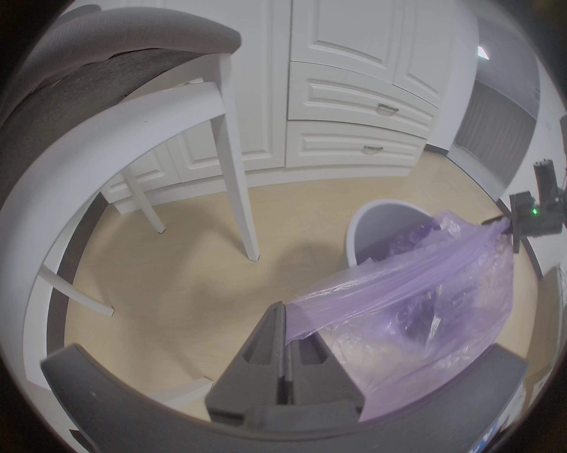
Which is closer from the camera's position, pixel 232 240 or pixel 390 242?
pixel 390 242

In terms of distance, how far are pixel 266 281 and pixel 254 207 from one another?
10.99 inches

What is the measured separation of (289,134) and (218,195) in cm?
36.0

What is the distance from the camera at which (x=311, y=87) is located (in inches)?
14.13

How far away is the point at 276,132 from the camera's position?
1.512 feet

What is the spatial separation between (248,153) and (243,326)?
1.709 ft

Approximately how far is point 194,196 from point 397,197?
3.007ft

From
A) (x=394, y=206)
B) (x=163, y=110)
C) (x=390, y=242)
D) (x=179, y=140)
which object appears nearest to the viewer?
(x=163, y=110)

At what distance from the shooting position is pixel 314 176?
2.123 feet

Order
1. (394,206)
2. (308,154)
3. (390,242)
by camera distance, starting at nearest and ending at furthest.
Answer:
1. (394,206)
2. (390,242)
3. (308,154)

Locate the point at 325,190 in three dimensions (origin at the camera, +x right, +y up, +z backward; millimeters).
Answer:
(175, 156, -622)

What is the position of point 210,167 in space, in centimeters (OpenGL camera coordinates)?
(-26.3, 21.4, -49.5)

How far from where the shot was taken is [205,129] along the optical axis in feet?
1.300

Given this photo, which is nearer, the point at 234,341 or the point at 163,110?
the point at 163,110

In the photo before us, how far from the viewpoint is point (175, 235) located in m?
0.457

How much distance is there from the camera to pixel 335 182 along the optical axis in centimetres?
66.1

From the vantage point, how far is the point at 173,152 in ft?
1.360

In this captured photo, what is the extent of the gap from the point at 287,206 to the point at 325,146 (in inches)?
11.08

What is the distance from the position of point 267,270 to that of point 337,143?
0.526 metres

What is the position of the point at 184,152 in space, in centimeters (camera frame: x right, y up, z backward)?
(-33.3, 25.2, -42.5)

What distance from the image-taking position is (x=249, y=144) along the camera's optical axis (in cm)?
47.2

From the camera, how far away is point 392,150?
0.599 m

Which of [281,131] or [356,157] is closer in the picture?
[281,131]
